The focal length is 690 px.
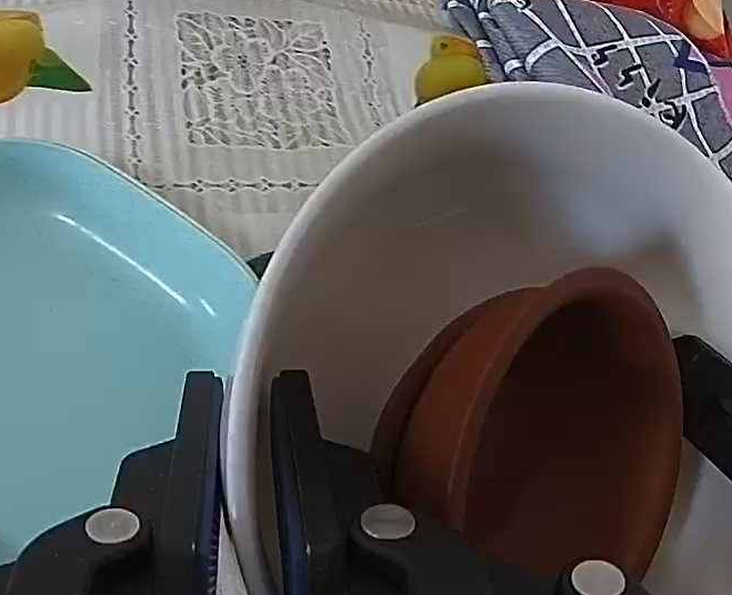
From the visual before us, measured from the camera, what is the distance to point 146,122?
278 millimetres

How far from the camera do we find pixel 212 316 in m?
0.23

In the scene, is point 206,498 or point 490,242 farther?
point 490,242

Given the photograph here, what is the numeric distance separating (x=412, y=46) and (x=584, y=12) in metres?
0.12

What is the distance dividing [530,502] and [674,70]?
0.36m

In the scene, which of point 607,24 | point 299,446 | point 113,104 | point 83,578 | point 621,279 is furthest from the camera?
point 607,24

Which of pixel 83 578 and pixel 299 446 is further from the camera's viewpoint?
pixel 299 446

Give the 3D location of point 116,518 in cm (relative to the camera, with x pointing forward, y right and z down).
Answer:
(7.8, -3.0, 2.8)

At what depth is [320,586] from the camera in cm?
7.4

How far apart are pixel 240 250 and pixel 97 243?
0.06 m

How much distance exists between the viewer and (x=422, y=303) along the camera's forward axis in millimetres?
134

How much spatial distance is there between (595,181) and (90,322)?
168 mm

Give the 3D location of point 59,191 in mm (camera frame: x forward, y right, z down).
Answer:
(220, -107, -36)

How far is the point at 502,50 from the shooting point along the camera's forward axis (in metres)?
0.35

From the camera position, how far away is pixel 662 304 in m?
0.15

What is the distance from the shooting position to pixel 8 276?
0.694 ft

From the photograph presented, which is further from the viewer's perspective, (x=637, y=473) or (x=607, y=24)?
(x=607, y=24)

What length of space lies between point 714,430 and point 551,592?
75 mm

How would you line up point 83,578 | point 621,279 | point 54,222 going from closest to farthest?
point 83,578 → point 621,279 → point 54,222

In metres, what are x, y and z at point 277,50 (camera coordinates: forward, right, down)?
(0.321, -0.042, -0.122)

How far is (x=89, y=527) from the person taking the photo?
7.6cm

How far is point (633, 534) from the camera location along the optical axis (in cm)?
12.7

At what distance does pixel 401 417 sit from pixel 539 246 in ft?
0.18
